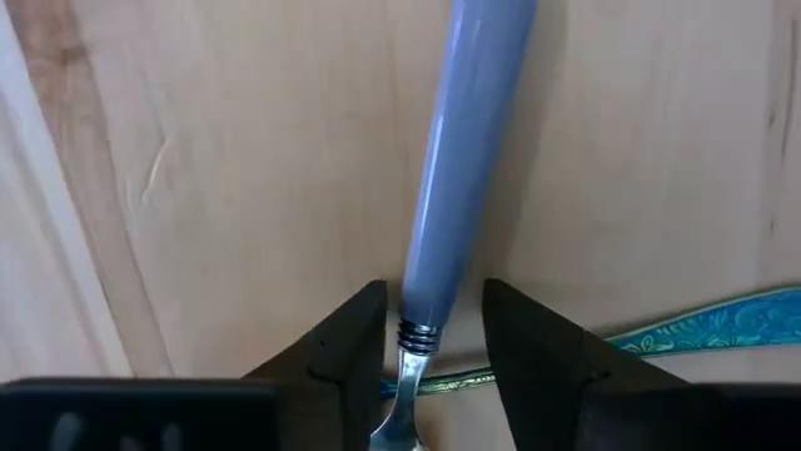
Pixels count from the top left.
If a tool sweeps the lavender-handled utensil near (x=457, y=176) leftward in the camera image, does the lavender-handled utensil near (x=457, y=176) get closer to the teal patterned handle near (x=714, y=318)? no
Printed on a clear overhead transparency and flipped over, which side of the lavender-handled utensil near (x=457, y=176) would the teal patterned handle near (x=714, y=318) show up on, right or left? left
